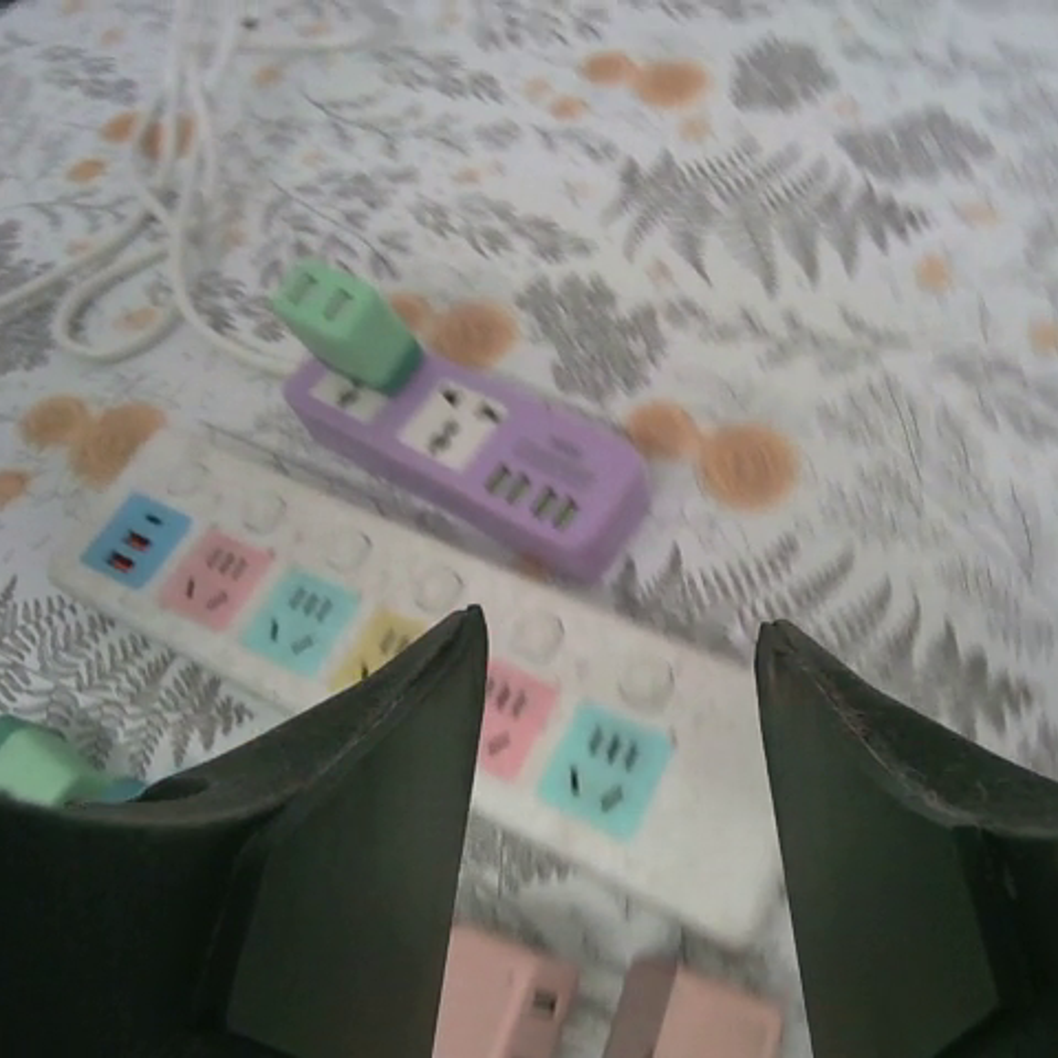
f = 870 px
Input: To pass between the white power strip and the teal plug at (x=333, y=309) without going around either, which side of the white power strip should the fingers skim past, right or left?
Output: Left.
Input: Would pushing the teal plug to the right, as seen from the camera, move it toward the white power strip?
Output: Yes.
